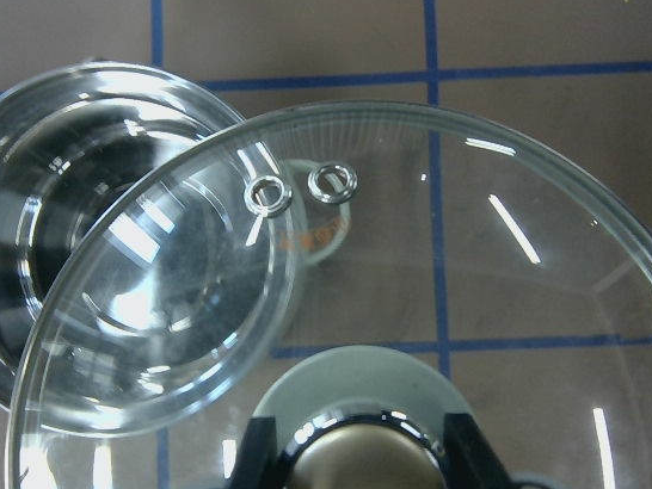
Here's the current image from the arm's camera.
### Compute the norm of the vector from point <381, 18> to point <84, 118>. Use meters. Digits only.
0.261

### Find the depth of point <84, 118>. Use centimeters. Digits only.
37.8

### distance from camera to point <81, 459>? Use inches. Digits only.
8.4

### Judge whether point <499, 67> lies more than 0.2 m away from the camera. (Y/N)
Y

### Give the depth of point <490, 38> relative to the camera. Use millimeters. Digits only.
478

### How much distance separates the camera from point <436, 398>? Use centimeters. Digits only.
15.2

